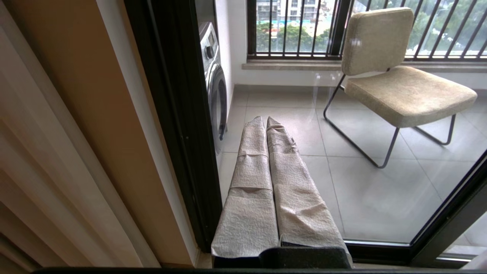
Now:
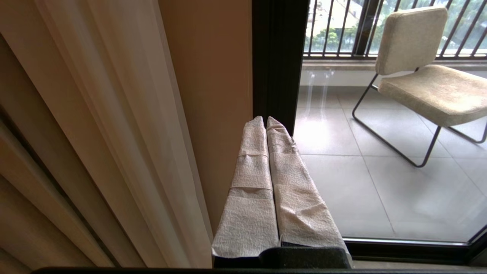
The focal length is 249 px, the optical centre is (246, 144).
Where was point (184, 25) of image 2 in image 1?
[38, 26]
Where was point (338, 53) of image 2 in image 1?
[313, 53]
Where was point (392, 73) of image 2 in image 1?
[359, 74]
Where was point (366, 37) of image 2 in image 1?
[340, 37]
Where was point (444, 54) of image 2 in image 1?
[418, 55]
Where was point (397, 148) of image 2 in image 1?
[362, 149]
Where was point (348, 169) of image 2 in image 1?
[310, 169]
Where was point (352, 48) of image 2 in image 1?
[326, 48]
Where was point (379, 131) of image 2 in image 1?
[347, 132]
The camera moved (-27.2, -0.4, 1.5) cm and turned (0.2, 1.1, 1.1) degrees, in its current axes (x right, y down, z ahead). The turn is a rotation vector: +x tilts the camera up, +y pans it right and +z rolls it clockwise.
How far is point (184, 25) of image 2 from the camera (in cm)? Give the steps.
Same point in image 1: (38, 26)
Lens distortion: too large to triangulate
Estimated depth: about 39.8 cm
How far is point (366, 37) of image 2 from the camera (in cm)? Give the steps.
Same point in image 1: (340, 37)
Lens distortion: small
Corrected for the turn = (340, 37) rotated by (-0.2, -1.1, -1.1) degrees = (332, 37)
Parallax in x = 332 - 366 = -34 px
Pixels from centre = 332 - 246 = 86 px
Depth = (focal length * move right - pixels from centre * move ahead) / parallax = (249 * (-27.2) - 86 * 1.5) / (-34) = (-6772.8 - 129) / (-34) = -6901.8 / (-34) = 203.0 cm
